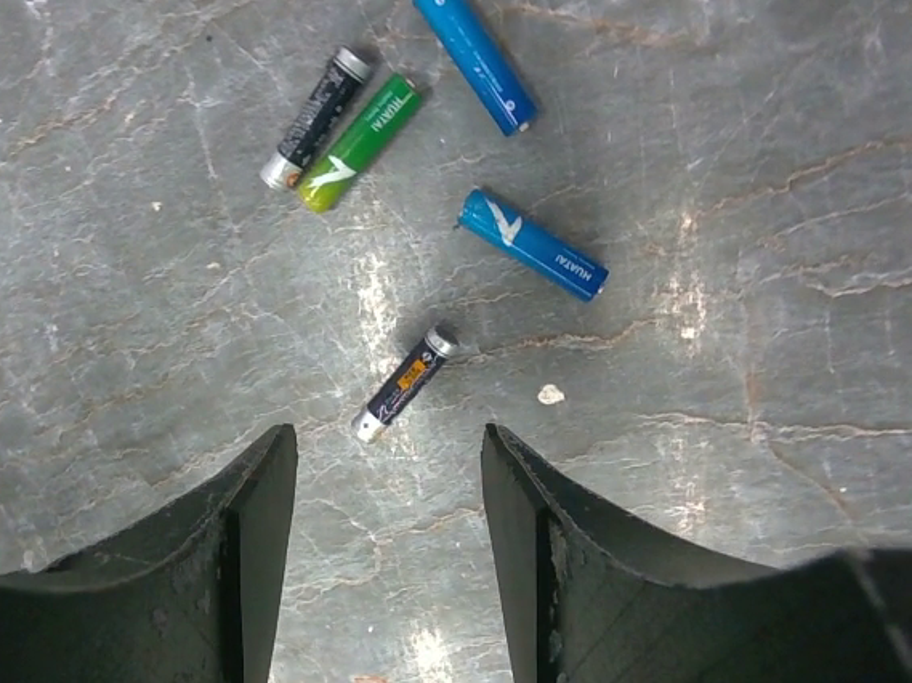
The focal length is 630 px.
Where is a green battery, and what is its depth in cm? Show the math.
Pixel: (359, 141)
Edge pixels: (306, 206), (412, 83)
Size in pixels = √((412 − 306)² + (206 − 83)²) = 162 px
Physical size ≈ 4.3 cm
Distance = focal length × physical size / size in pixels = 630 × 4.3 / 162 = 16.7 cm
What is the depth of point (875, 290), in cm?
15.5
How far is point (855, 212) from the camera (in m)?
0.152
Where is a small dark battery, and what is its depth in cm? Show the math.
Pixel: (404, 385)
Edge pixels: (358, 435), (451, 331)
Size in pixels = √((451 − 358)² + (435 − 331)²) = 140 px
Physical size ≈ 4.3 cm
Distance = focal length × physical size / size in pixels = 630 × 4.3 / 140 = 19.4 cm
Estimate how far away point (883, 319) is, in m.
0.157
